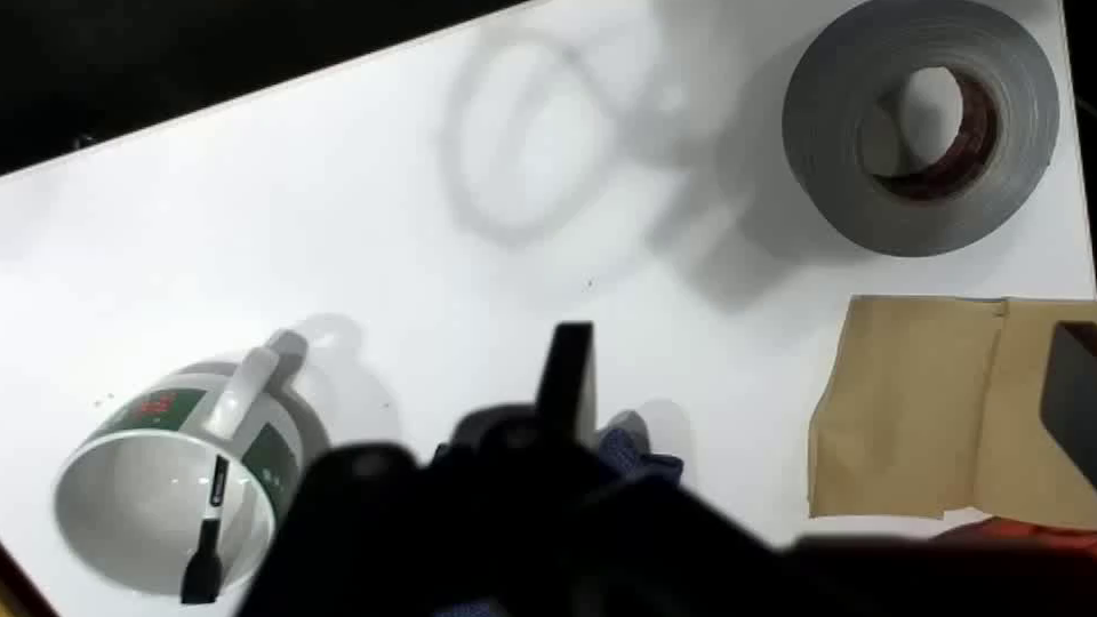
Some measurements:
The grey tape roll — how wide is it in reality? about 0.149 meters
